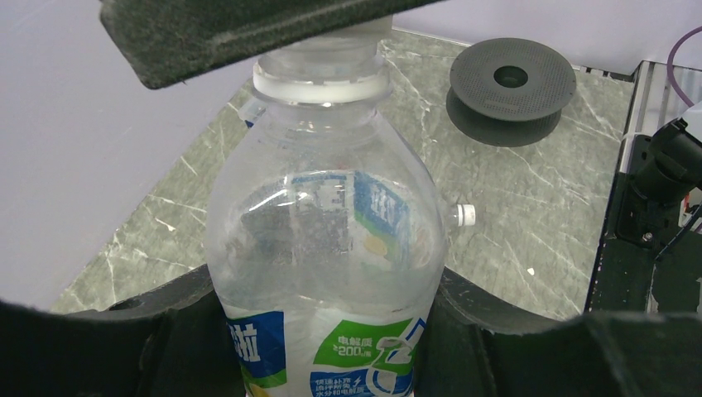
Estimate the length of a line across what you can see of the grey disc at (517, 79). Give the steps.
Real size ≈ 20.0 cm
Edge pixels: (449, 79), (575, 79)
Size in the image = 575 - 449 = 126 px
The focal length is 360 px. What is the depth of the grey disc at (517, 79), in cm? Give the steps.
Distance = focal length · real size / size in the image = 360 · 20.0 / 126 = 57.1 cm
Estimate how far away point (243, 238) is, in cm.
7.7
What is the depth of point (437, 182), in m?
0.586
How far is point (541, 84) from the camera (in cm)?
57.8
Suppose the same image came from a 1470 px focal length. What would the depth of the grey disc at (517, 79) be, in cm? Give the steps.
Distance = focal length · real size / size in the image = 1470 · 20.0 / 126 = 233.3 cm
